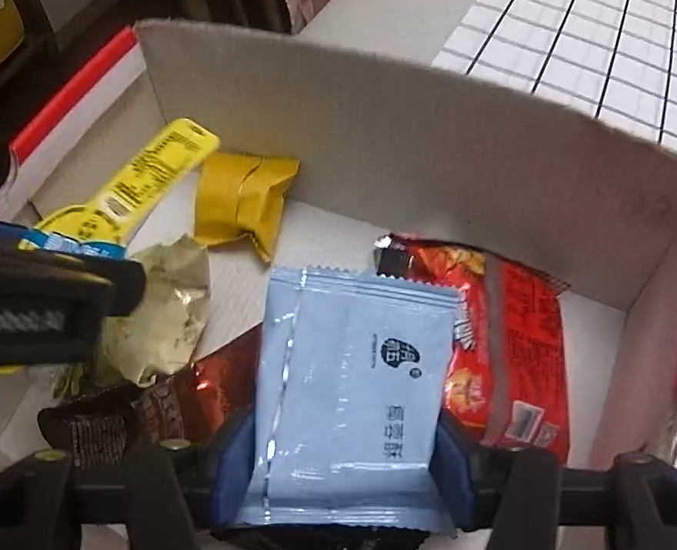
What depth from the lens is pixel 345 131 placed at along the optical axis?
0.868 feet

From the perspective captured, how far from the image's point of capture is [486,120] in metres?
0.22

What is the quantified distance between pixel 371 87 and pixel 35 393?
0.23 metres

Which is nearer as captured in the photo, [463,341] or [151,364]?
[463,341]

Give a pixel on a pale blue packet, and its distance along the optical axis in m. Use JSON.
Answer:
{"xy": [358, 388], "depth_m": 0.138}

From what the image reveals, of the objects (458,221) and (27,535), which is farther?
(458,221)

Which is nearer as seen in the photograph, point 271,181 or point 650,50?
point 271,181

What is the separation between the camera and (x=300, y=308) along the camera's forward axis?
14.8 centimetres

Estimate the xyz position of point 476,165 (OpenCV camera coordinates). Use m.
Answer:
(0.061, -0.048, 0.245)

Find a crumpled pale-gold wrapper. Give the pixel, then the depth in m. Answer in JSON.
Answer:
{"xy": [161, 318], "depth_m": 0.234}

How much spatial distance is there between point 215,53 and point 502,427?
0.686 ft

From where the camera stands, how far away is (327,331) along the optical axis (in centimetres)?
14.5

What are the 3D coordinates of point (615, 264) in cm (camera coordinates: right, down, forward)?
(13.0, -0.6, 24.7)

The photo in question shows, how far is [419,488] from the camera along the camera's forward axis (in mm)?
126

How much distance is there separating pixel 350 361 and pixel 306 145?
0.17 metres

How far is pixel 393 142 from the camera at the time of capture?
25.7 cm

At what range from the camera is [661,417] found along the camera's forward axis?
15.3 cm

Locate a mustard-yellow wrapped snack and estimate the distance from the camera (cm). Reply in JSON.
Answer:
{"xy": [246, 203], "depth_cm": 29.0}

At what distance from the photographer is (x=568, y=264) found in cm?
26.3

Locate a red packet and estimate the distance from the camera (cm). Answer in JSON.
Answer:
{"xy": [511, 349], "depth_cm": 21.1}

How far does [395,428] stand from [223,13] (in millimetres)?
641
